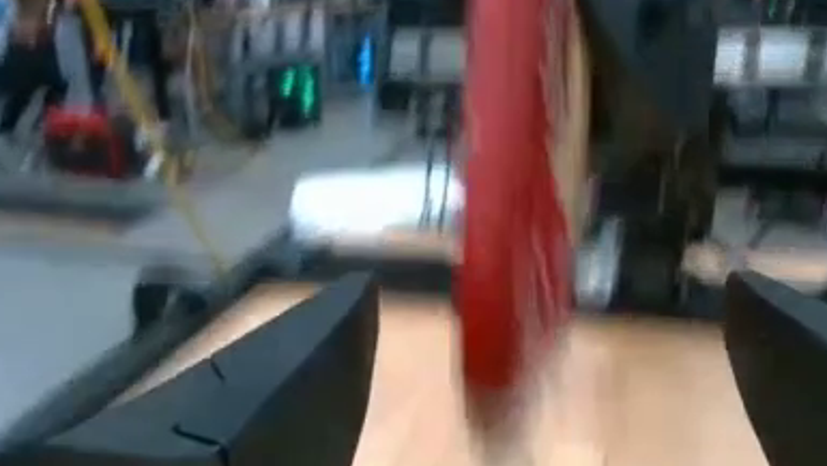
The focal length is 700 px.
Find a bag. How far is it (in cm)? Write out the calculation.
Location: (91, 140)
Opposite edges: (46, 144), (136, 144)
Apparent span = 136 - 46 = 90 px
Actual span ~ 49.4 cm
Distance from the camera = focal length * actual span / apparent span = 700 * 49.4 / 90 = 384.2 cm
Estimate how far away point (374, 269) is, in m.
0.670
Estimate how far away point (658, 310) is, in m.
0.608
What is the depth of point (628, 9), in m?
0.201
